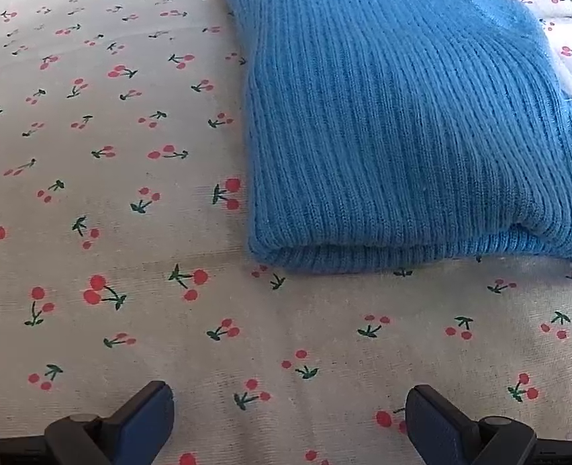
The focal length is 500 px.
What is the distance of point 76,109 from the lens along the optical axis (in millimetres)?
255

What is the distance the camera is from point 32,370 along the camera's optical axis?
0.15 meters

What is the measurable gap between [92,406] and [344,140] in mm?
134

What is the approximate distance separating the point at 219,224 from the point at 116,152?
68mm

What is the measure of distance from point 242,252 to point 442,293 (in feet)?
0.27

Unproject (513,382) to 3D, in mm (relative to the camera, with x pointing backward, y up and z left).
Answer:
(-158, -52, -81)

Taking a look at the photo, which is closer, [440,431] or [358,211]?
[440,431]

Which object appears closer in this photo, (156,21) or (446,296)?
(446,296)

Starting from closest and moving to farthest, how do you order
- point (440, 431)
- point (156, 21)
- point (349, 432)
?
point (440, 431), point (349, 432), point (156, 21)

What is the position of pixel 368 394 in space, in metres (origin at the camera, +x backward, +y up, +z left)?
(-0.160, -0.054, -0.028)

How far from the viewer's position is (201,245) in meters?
0.20

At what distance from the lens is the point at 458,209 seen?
0.18 meters

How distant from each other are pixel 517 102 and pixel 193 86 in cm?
16.5

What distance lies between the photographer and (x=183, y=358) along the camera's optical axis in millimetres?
169

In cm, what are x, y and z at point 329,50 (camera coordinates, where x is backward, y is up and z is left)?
(-20.3, 7.7, -1.8)

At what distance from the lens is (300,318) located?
184 mm

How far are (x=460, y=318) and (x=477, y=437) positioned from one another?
0.301ft

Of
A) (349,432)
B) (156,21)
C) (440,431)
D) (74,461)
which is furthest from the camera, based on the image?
(156,21)

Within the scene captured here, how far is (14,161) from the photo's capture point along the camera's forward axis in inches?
9.06

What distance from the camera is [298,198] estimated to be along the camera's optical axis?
0.18 meters

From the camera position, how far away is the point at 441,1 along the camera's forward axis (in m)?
0.26

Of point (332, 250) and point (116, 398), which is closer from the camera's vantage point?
point (116, 398)

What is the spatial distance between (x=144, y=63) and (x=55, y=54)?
75mm
